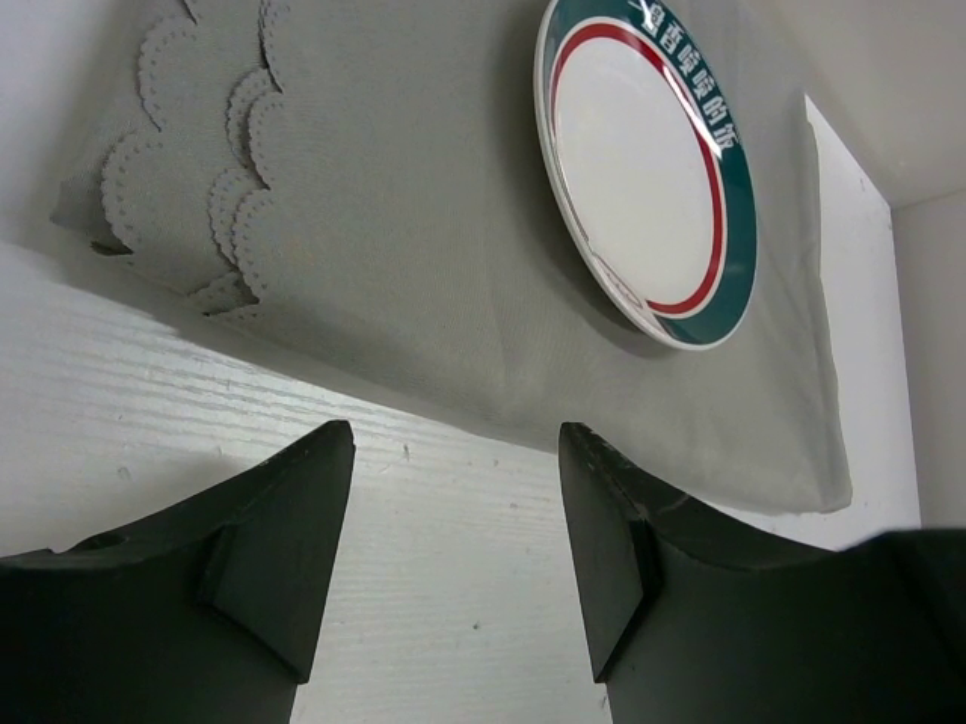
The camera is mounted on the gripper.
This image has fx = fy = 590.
1. Is the tool tip left of the plate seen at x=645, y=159? Reply YES or NO.
YES
2. Along the line the hand is pointing, how far ahead of the fingertips does the plate lie? Answer in a sentence.
The approach-axis offset between the TCP and the plate is 214 mm.
